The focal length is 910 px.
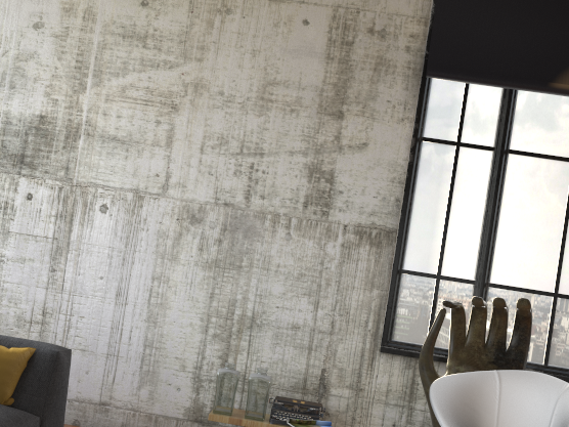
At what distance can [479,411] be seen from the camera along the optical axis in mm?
5642

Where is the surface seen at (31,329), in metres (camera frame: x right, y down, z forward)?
(-1.98, 0.90, 6.97)

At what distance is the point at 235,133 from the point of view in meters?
7.04

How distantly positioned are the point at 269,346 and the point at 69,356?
2454 mm

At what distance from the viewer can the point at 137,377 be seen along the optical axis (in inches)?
272

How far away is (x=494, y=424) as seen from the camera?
5.66 metres

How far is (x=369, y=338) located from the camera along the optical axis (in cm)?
688

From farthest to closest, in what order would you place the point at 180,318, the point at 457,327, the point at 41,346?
the point at 180,318
the point at 457,327
the point at 41,346

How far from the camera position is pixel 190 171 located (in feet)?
23.1

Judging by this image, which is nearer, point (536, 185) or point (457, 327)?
point (457, 327)

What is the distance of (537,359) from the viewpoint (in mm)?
6935

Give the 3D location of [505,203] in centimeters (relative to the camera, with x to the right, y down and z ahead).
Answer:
(169, -8, 704)

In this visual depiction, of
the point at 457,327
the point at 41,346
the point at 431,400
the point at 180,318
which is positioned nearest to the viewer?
the point at 41,346

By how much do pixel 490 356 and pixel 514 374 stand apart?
0.63 meters

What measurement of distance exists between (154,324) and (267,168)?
149 centimetres

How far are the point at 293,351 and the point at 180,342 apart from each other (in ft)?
2.85

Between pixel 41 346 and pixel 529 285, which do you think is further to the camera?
pixel 529 285

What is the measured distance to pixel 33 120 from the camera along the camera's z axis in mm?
7106

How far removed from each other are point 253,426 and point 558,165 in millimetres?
3062

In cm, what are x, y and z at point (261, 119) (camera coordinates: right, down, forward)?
(-18, -73, 705)

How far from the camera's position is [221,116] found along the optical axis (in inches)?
278

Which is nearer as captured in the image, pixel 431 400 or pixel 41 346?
pixel 41 346

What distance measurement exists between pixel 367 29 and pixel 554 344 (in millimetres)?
2795
